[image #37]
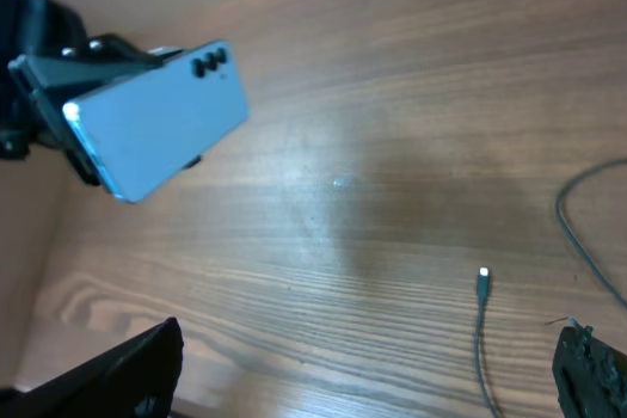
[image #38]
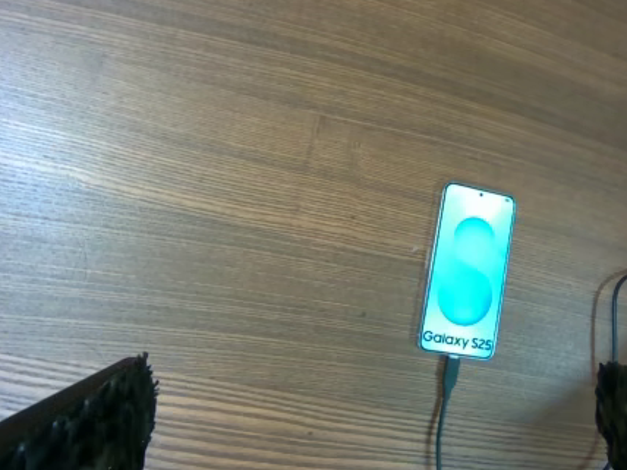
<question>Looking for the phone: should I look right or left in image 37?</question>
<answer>left</answer>
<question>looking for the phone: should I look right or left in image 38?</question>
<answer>right</answer>
